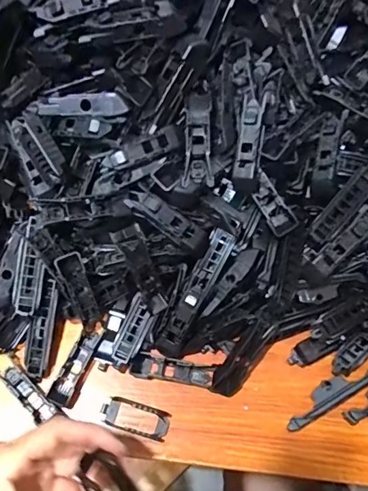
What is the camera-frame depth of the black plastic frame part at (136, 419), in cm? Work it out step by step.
Edge pixels: (102, 407), (168, 429)
Real span across the view ≈ 5.3 cm
Span in pixels = sqrt((168 - 102)^2 + (429 - 407)^2) = 70 px
Focal length ≈ 440 px
Depth = focal length * real span / span in pixels = 440 * 5.3 / 70 = 33.3 cm
